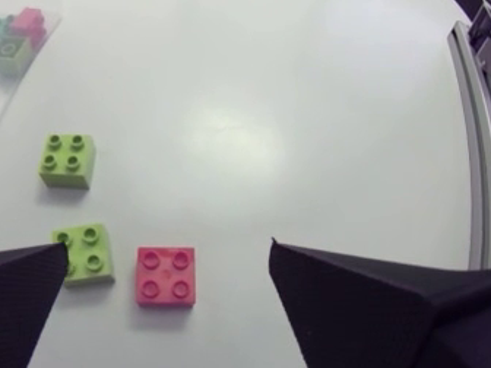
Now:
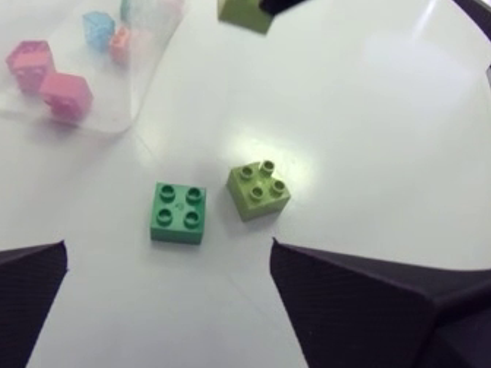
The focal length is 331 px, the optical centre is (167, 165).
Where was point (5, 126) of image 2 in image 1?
out of view
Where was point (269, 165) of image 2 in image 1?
[89, 227]
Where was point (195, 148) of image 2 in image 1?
[28, 203]
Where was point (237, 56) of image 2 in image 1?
[97, 75]
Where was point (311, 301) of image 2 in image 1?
on the gripper
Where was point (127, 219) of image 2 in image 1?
out of view
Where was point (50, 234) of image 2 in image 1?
out of view
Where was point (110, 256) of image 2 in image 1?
out of view
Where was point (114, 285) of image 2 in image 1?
out of view
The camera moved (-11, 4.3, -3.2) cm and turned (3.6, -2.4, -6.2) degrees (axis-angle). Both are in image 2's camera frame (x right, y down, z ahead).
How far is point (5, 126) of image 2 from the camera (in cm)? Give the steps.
Match in image 1: out of view, so can't triangulate
Estimated depth ≈ 25.8 cm
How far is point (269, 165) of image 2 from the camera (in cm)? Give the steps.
Match in image 1: (89, 227)
Lens distortion: small
Without the rotation = (89, 227) rotated by (-3.6, 2.4, 6.2) degrees = (95, 240)
Shift in x = 95 − 269 = -174 px
Pixels from centre = 95 − 167 = -72 px
Depth = (focal length × move right − pixels from centre × move ahead) ÷ shift = (331 × (-11) − (-72) × (-3.2)) ÷ (-174) = (-3641 − 230.4) ÷ (-174) = -3871.4 ÷ (-174) = 22.2 cm
